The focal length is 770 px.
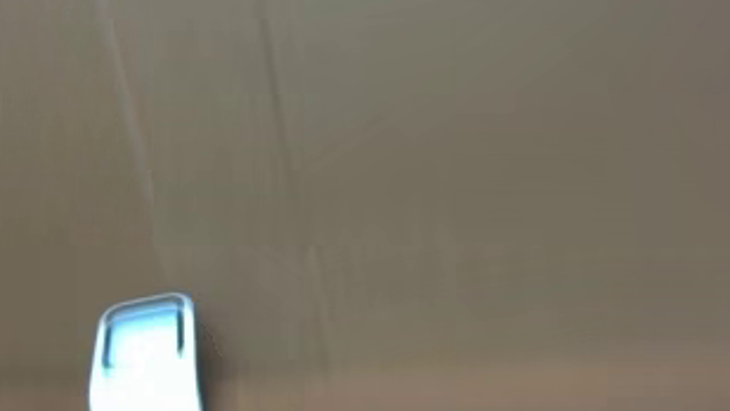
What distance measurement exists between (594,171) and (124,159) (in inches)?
16.26

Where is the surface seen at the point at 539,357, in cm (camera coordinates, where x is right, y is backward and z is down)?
(15.3, -69.1, 13.5)

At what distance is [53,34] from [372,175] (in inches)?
12.39

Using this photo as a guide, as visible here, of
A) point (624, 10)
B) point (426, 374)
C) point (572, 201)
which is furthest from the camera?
point (426, 374)

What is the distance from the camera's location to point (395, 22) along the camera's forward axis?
24.39 inches

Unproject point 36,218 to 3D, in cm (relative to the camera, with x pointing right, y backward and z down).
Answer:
(-32.7, -73.4, 1.3)

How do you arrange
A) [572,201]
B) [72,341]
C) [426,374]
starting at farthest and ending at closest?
[72,341]
[426,374]
[572,201]

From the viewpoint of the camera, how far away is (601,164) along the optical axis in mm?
629

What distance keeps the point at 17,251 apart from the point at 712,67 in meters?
0.648

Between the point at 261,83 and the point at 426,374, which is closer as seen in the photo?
the point at 261,83

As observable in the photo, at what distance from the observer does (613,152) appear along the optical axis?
2.051 feet

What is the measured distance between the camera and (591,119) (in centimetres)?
62.0

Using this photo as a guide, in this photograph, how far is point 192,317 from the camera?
27.42 inches

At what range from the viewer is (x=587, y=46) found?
60.2cm

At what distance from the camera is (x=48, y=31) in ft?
2.197

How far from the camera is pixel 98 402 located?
0.613 meters

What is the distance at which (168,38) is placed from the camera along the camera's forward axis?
0.653 metres

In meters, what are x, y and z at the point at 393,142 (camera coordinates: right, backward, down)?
(0.022, -0.651, -0.053)

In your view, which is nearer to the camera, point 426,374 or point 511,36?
point 511,36

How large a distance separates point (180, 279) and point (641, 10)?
46.1cm

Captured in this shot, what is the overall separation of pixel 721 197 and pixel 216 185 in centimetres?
41.9

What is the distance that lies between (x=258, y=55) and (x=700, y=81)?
346 mm

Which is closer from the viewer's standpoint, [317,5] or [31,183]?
[317,5]
